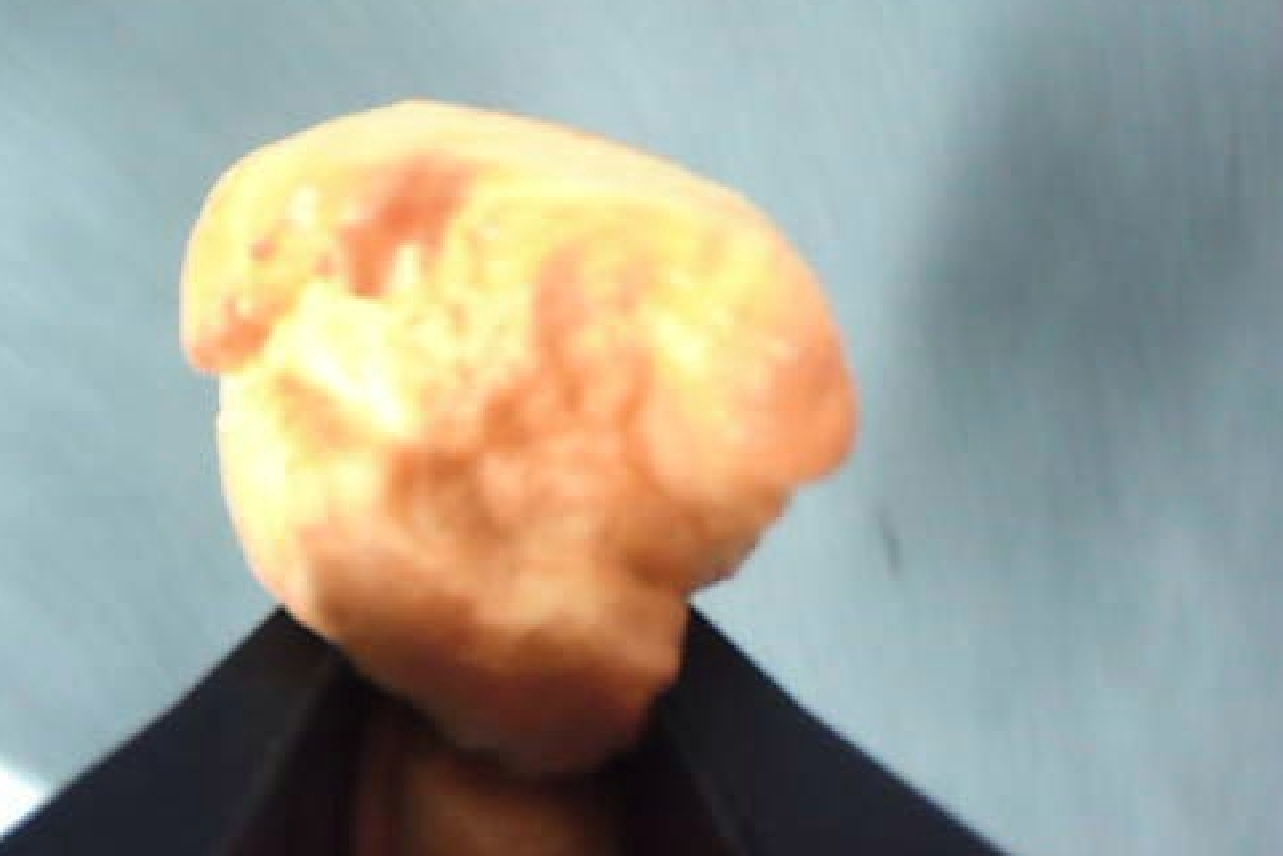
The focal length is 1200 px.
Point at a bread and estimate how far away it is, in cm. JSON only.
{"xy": [508, 401], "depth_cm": 7.8}
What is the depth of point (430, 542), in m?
0.076
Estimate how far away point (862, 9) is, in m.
0.292
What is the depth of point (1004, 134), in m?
0.276
